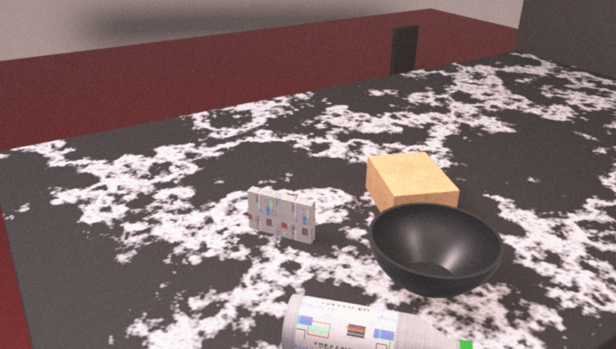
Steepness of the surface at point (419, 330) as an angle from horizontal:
29 deg
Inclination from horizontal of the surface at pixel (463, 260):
44 deg
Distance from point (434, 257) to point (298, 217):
8.2 in
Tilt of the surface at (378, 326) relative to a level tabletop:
22 deg
